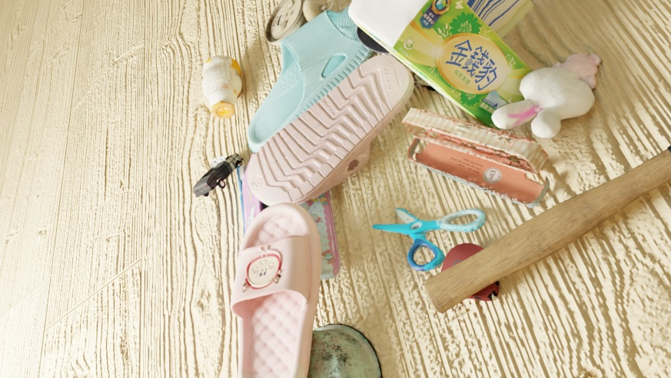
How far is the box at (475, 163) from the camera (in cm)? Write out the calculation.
Opposite edges: (406, 129), (546, 175)
True size ≈ 15.4 cm
Size in the image = √((546 − 406)² + (175 − 129)²) = 147 px
Focal length ≈ 710 px
Distance from the camera = focal length × true size / size in the image = 710 × 15.4 / 147 = 74.4 cm
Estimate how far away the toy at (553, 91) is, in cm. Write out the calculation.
Opposite edges: (499, 128), (598, 56)
True size ≈ 12.2 cm
Size in the image = √((598 − 499)² + (128 − 56)²) = 122 px
Distance from the camera = focal length × true size / size in the image = 710 × 12.2 / 122 = 71.0 cm
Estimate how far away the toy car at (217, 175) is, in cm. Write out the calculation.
Opposite edges: (235, 153), (200, 196)
True size ≈ 7.9 cm
Size in the image = √((235 − 200)² + (196 − 153)²) = 55 px
Distance from the camera = focal length × true size / size in the image = 710 × 7.9 / 55 = 102.0 cm
